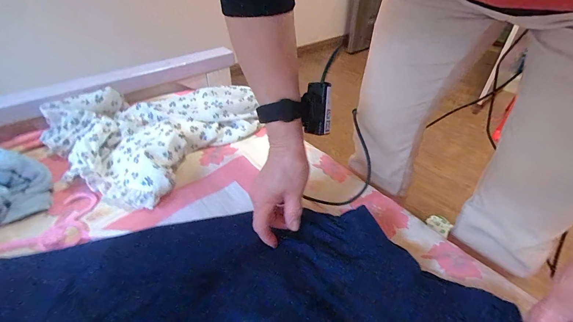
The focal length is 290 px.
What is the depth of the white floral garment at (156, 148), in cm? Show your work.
Opposite edges: (40, 135), (257, 130)
Actual size ≈ 43.5 cm
Apparent size = √((257 - 40)² + (135 - 130)²) = 217 px
Depth = focal length × actual size / apparent size = 290 × 43.5 / 217 = 58.1 cm
